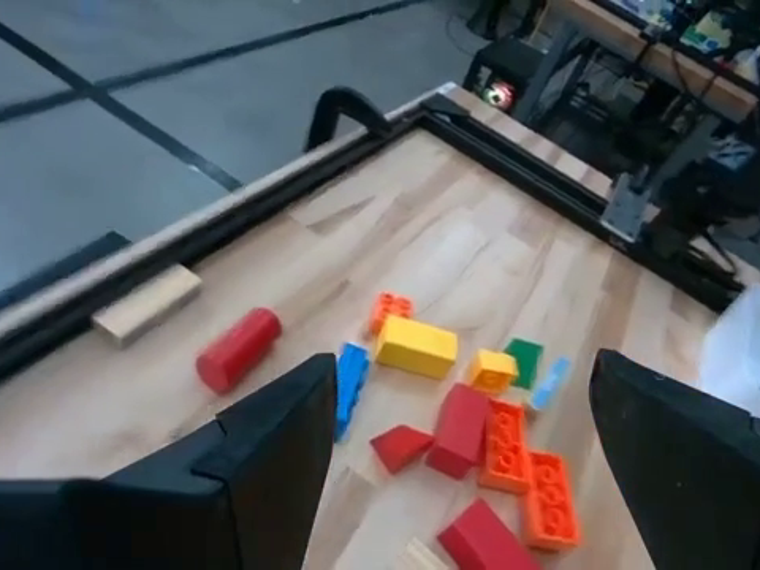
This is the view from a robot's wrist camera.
**What's the red block at (239, 349)'s width?
a: 1.5 centimetres
b: 3.0 centimetres
c: 0.7 centimetres**
b

**What length does the red block at (239, 349) have?
a: 6.6 centimetres
b: 14.4 centimetres**
a

**How far does the camera sit from the red block at (239, 349)?
a: 24.4 centimetres
b: 35.4 centimetres**
b

**Need depth of the orange brick at (507, 474) from the camera.
a: 76.6 centimetres
b: 18.6 centimetres
c: 37.8 centimetres**
c

**Give your best guess for how wide the wooden block at (162, 295) is.
a: 5.5 centimetres
b: 3.0 centimetres**
b

**Can you estimate how long the wooden block at (162, 295) is?
a: 7.5 centimetres
b: 13.3 centimetres
c: 4.3 centimetres
d: 2.4 centimetres**
a

**dist the red block at (239, 349) to the wooden block at (162, 295)?
a: 13.6 centimetres
b: 7.8 centimetres**
b

